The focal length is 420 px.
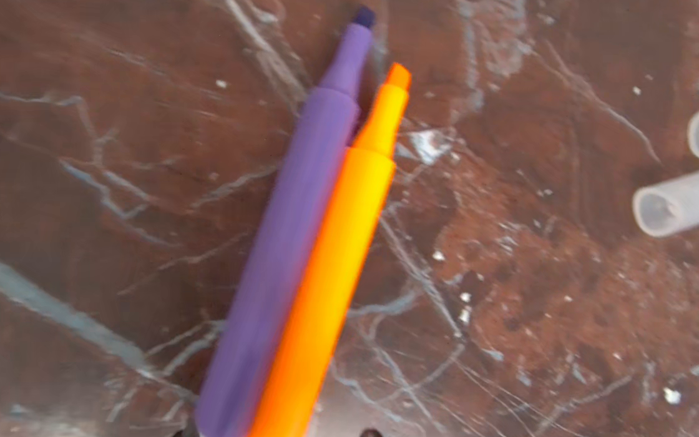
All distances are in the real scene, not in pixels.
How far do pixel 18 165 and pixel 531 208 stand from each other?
156 millimetres

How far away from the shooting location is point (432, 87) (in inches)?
5.43

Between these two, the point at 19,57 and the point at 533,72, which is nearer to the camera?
the point at 19,57

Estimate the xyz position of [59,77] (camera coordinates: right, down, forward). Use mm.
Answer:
(-79, -36, 103)

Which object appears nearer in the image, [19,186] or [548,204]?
[19,186]

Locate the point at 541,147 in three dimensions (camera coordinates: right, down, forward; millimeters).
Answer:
(61, -22, 151)

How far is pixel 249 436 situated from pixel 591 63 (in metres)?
0.155

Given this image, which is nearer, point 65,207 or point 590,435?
point 65,207

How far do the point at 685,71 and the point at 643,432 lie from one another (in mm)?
119

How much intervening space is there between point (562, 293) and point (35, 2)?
181 millimetres

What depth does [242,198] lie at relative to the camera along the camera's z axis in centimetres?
12.0

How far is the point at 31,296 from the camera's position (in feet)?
0.335

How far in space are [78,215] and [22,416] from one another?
0.179 ft

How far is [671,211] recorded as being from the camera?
0.154 metres

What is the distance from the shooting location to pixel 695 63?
16.9 centimetres

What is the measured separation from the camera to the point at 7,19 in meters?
0.098

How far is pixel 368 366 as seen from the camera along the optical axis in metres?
0.135

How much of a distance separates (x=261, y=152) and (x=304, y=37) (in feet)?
0.112

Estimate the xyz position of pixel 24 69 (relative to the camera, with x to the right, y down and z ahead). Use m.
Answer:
(-0.088, -0.038, 0.100)

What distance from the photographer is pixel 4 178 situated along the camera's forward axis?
0.324 ft

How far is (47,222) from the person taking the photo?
0.103 meters

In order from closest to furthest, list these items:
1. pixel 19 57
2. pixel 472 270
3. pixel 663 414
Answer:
1. pixel 19 57
2. pixel 472 270
3. pixel 663 414

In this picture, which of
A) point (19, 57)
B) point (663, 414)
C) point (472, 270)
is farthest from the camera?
point (663, 414)
